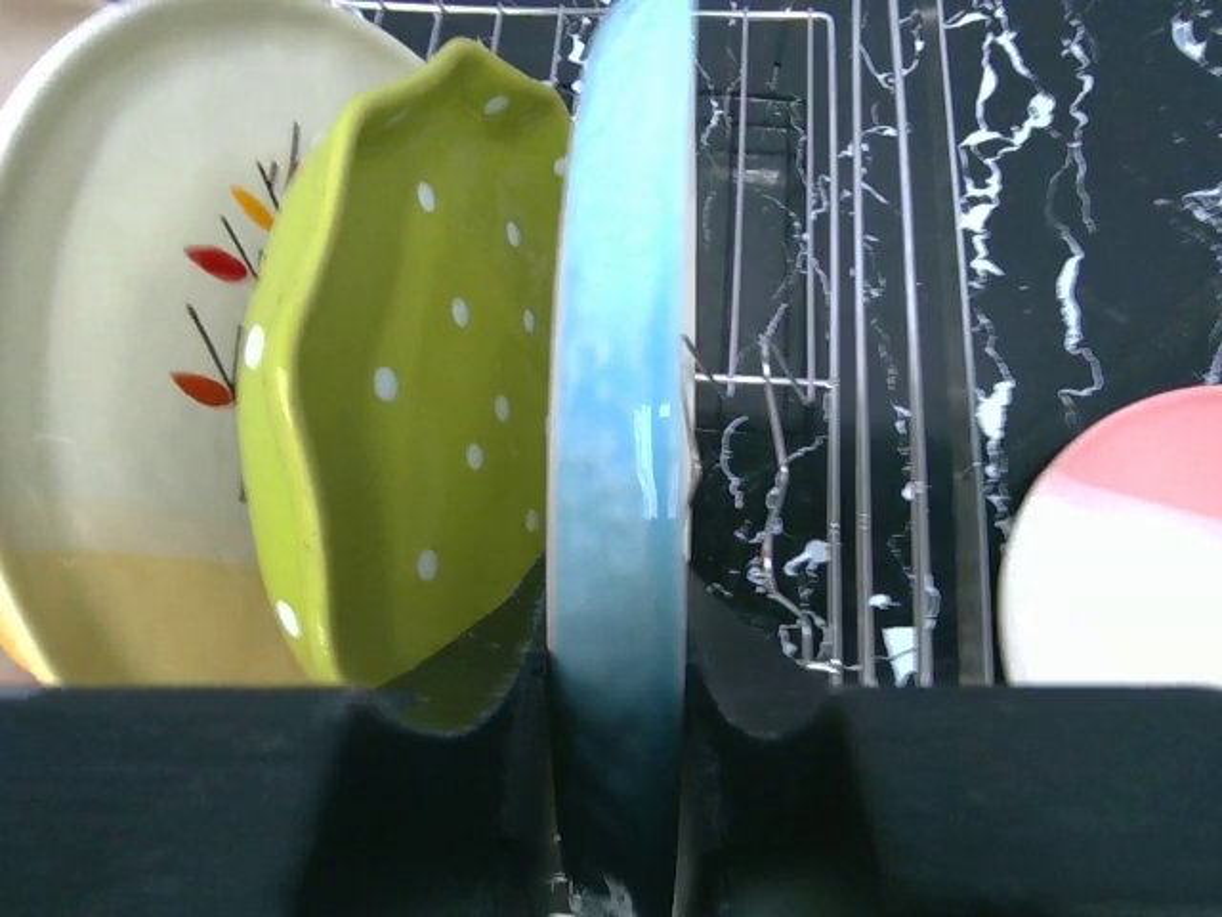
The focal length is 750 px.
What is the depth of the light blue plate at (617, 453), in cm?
8.7
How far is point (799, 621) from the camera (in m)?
0.292
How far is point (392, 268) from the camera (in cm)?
15.5
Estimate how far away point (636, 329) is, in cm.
8.6
